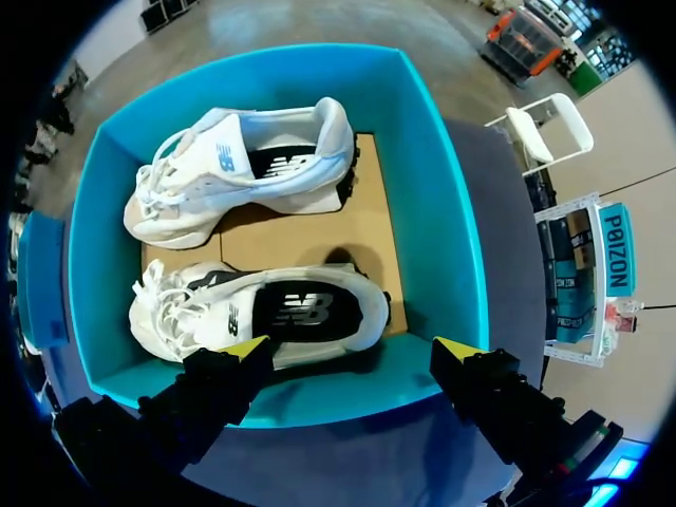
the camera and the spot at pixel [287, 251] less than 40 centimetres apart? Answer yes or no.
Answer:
Yes.
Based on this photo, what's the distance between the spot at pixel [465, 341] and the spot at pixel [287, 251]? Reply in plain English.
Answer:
As the crow flies, the spot at pixel [465, 341] to the spot at pixel [287, 251] is 20.0 centimetres.
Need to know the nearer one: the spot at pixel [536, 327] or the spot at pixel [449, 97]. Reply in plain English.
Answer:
Of the two, the spot at pixel [536, 327] and the spot at pixel [449, 97], the one nearest the camera is the spot at pixel [536, 327].
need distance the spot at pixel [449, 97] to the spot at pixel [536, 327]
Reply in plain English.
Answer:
The distance of the spot at pixel [449, 97] from the spot at pixel [536, 327] is about 181.5 centimetres.
